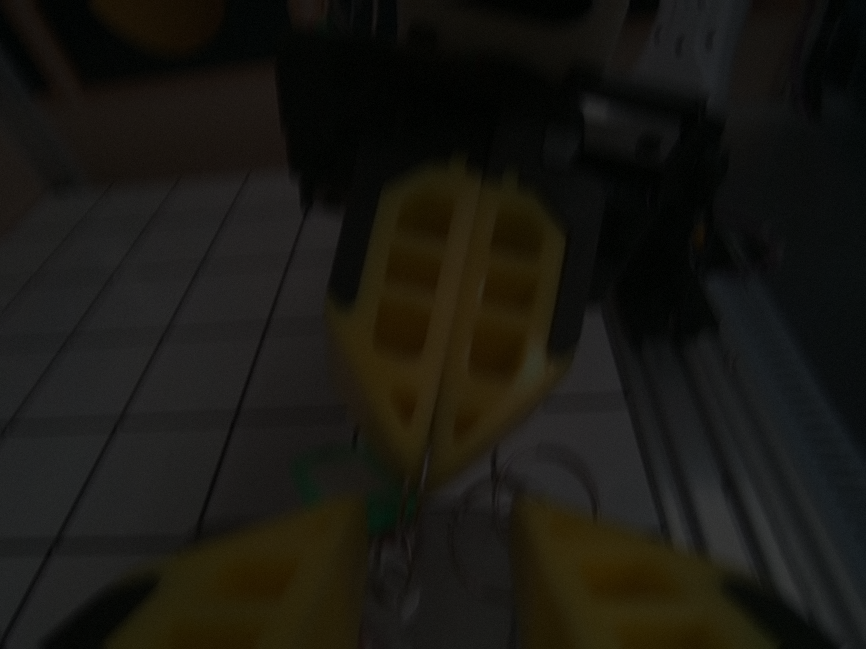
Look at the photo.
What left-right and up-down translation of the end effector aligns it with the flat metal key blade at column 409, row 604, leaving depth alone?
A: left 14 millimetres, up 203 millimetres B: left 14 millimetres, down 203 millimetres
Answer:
B
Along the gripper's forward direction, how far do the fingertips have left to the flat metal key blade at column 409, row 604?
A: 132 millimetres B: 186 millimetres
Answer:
A
